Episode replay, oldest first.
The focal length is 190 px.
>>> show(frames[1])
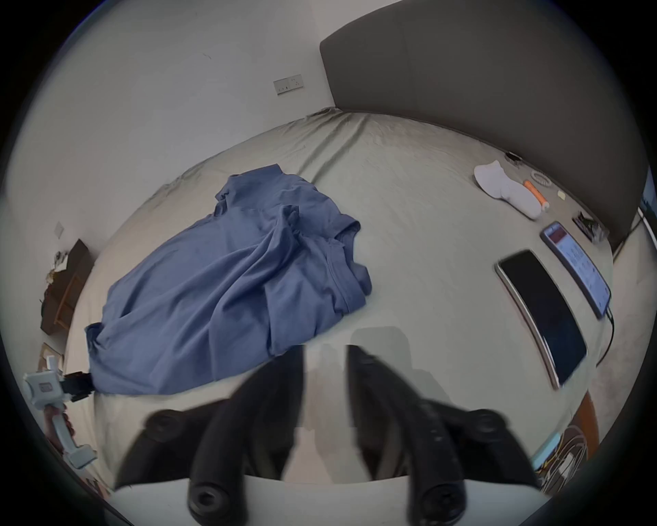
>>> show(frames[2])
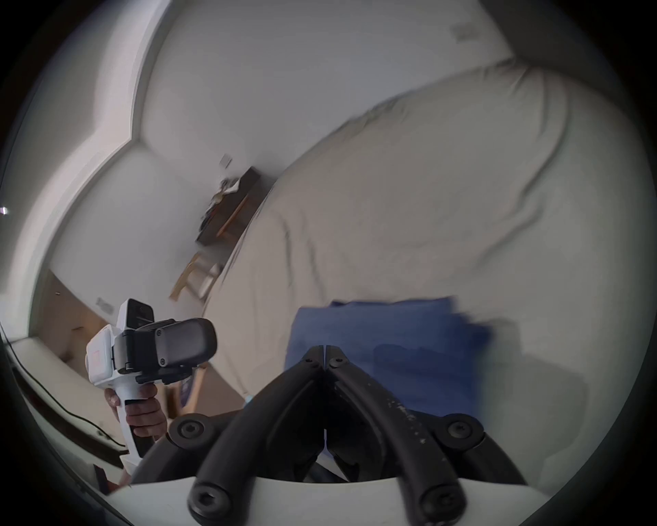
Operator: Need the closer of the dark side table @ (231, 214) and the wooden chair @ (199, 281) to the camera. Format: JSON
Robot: {"result": "dark side table"}
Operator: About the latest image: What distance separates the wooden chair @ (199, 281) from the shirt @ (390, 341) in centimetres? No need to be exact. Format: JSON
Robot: {"result_cm": 208}
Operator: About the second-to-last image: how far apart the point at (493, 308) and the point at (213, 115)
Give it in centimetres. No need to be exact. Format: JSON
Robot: {"result_cm": 141}
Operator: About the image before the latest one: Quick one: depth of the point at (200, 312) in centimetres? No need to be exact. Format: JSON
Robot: {"result_cm": 18}
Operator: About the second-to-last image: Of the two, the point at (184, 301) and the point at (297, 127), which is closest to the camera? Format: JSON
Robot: {"result": "point at (184, 301)"}
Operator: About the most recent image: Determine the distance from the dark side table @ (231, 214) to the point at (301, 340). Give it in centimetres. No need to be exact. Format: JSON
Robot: {"result_cm": 147}
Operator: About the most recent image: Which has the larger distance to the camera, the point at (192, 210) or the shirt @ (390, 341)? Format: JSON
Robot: {"result": "point at (192, 210)"}
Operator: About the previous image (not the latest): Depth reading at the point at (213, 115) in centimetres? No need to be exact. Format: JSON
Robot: {"result_cm": 79}
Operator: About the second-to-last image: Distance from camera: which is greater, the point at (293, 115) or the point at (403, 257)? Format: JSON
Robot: {"result": "point at (293, 115)"}
